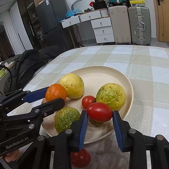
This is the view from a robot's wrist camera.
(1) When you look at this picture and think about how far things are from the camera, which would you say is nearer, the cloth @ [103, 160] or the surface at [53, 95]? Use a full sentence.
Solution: Comparing the cloth @ [103, 160] and the surface at [53, 95], the smaller distance from the camera belongs to the cloth @ [103, 160].
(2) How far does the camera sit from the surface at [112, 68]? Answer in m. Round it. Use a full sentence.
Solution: The range from the camera to the surface at [112, 68] is 0.19 m.
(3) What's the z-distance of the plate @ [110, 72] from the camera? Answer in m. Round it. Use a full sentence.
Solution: The distance between the lens and the plate @ [110, 72] is 0.19 m.
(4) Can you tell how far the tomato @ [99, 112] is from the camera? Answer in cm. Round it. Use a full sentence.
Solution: The tomato @ [99, 112] appears at a camera distance of 10 cm.
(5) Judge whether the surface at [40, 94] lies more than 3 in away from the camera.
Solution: Yes
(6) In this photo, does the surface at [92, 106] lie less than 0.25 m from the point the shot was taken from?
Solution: Yes
